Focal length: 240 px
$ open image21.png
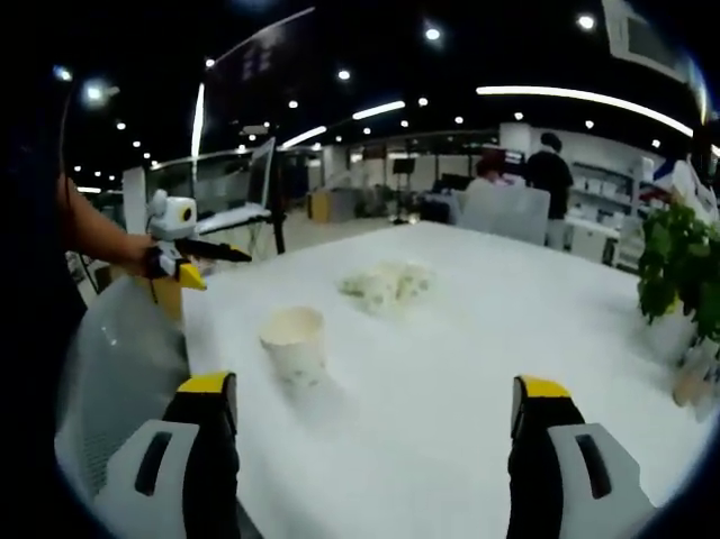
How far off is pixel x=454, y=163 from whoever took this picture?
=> 486.6cm.
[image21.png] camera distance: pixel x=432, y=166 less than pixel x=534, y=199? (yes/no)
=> No.
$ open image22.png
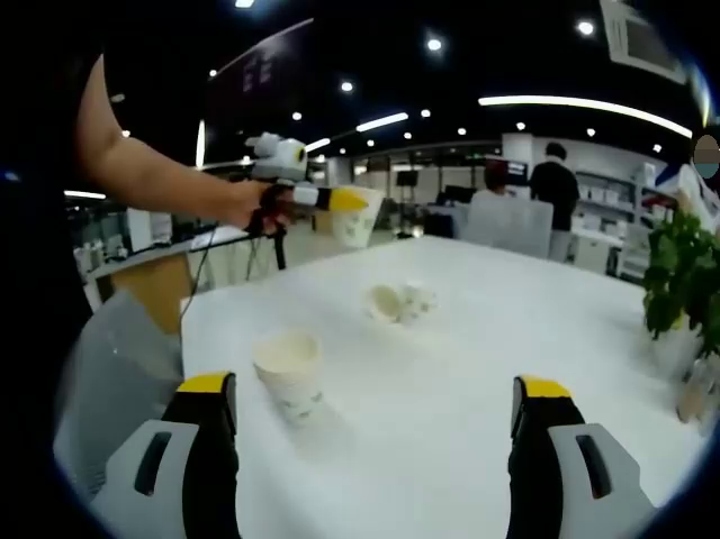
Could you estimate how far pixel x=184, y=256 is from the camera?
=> 149.8cm.
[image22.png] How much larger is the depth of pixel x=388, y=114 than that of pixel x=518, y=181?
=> 154.4cm.
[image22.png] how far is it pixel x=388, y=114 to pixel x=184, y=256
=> 434.7cm.
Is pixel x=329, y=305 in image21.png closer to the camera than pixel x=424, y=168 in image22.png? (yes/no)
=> Yes.
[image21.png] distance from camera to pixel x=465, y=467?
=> 15.5cm.
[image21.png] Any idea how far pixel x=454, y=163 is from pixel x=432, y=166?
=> 51.7cm.
